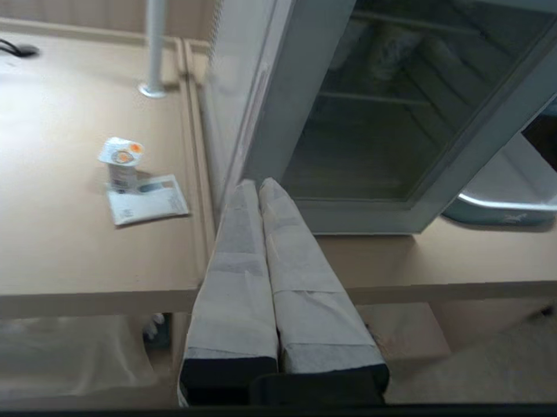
Input: Hey, how would you shift the white packet at [154, 200] so it ends up where the plainer small white cup at [123, 151] is? Use the camera's left/right, up/down and forward/back. Give it in m. Positive means right and down and forward. Return JSON.
Output: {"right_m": -0.046, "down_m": -0.079, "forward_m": -0.018}
Input: Is the plainer small white cup at [123, 151] less broad than 0.04 metres? Return JSON.
Output: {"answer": false}
